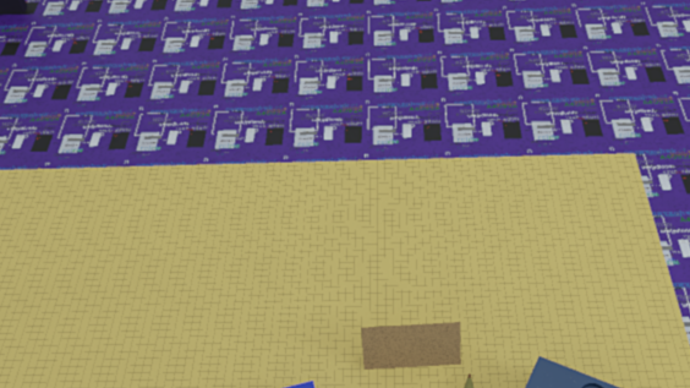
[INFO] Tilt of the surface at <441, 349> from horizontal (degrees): 69
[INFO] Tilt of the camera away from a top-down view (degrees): 43
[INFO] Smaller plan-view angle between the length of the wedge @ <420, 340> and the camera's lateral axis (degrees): 1
